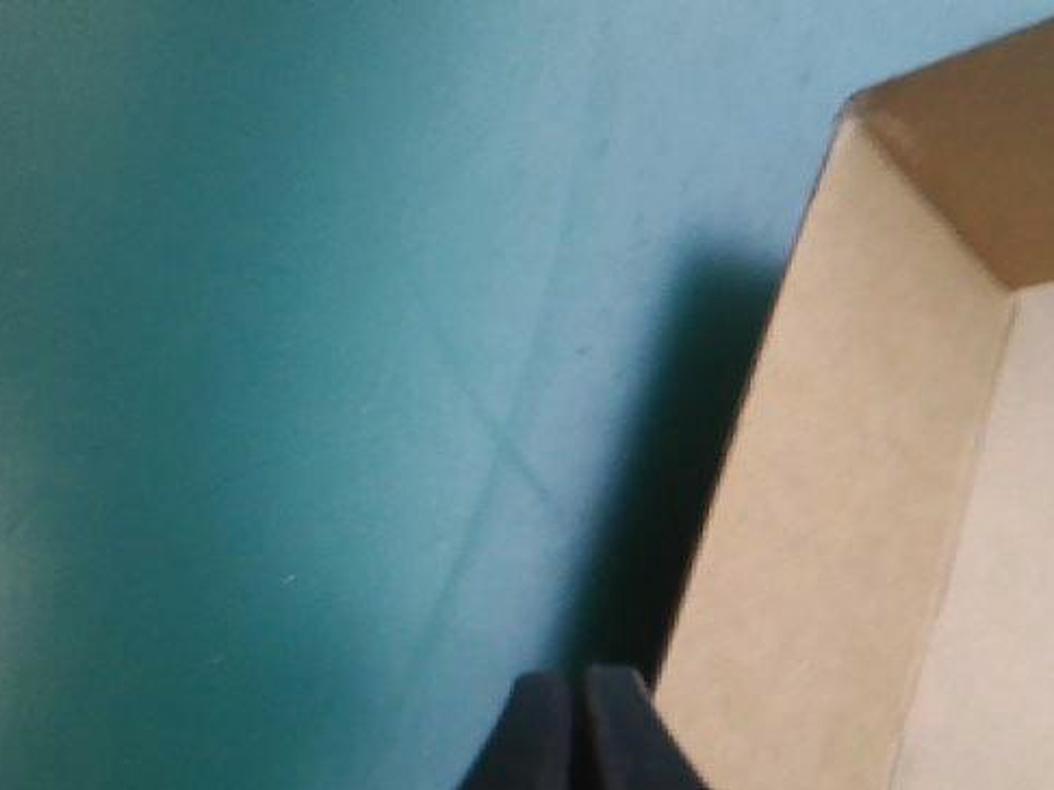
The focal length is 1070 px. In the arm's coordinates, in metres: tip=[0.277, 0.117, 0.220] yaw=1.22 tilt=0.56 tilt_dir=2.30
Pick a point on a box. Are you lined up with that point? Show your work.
Box: pixel (968, 671)
Going straight down, the gripper lands at: (402, 674)
Error right in the image ≈ 0.159 m
Error up in the image ≈ -0.008 m
Image right, in the arm's axes = (cos(yaw), sin(yaw)) = (cos(1.22), sin(1.22)) = (0.344, 0.939)
Image up, in the arm's axes = (-sin(yaw), cos(yaw)) = (-0.939, 0.344)
Move = error right · image right + error up · image up = 0.159 · (0.344, 0.939) + (-0.008) · (-0.939, 0.344) = (0.062, 0.147) m
New position = tip + move = (0.277, 0.117) + (0.062, 0.147) = (0.339, 0.264) m
Length of the move = √(0.062² + 0.147²) = 0.160 m
Lined up (within 0.02 m)? 0.160 ≥ 0.02, so no
